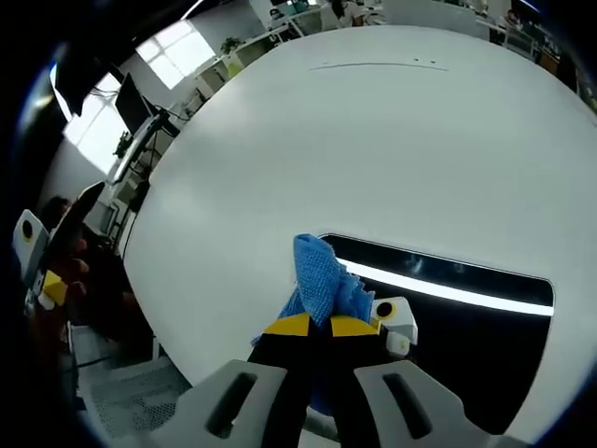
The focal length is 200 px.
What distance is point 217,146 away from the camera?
31.0 centimetres

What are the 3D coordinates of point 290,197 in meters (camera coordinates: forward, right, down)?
(0.191, -0.019, -0.029)

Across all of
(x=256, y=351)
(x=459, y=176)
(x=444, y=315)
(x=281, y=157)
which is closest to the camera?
(x=256, y=351)

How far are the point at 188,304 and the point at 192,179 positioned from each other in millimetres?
217

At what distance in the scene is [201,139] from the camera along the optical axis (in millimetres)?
370

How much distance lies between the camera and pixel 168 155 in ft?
1.51

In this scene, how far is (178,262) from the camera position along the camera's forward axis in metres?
0.22

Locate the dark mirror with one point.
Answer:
(466, 322)

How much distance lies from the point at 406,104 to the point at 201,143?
0.40 metres

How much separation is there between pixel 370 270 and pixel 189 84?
5.17m

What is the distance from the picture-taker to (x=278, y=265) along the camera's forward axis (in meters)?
0.16

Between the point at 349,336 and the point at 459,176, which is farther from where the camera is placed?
the point at 459,176

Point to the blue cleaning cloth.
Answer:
[322,275]

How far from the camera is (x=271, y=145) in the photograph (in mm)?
242

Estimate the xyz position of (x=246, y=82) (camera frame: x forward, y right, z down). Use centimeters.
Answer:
(47.1, -19.9, -45.4)

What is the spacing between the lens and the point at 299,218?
0.18m

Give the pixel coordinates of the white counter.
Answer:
(373,140)

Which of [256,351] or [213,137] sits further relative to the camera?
[213,137]

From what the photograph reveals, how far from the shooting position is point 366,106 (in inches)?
8.46

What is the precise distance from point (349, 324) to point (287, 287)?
74mm
